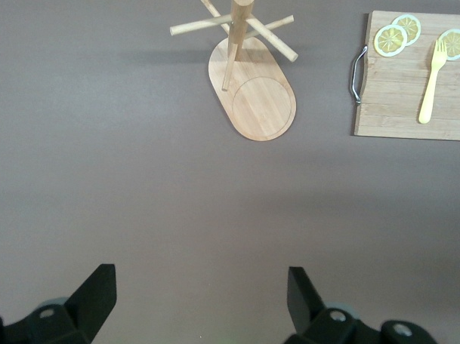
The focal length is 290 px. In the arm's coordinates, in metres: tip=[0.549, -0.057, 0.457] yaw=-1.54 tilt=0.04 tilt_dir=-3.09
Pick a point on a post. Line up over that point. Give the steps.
Post: at (239, 16)
Going straight down, the gripper lands at: (215, 172)
Gap right in the picture ≈ 0.037 m
Gap up in the picture ≈ 0.217 m
Picture right, in the arm's axes = (cos(yaw), sin(yaw)) = (cos(-1.54), sin(-1.54)) = (0.031, -1.000)
Picture up, in the arm's axes = (-sin(yaw), cos(yaw)) = (1.000, 0.031)
Move = gap right × picture right + gap up × picture up = 0.037 × (0.031, -1.000) + 0.217 × (1.000, 0.031) = (0.218, -0.030) m
Goal = tip + move = (0.549, -0.057) + (0.218, -0.030) = (0.767, -0.087) m
Distance to move = √(0.218² + (-0.030)²) = 0.220 m
Lined up to begin with (within 0.02 m)? 0.220 ≥ 0.02, so no
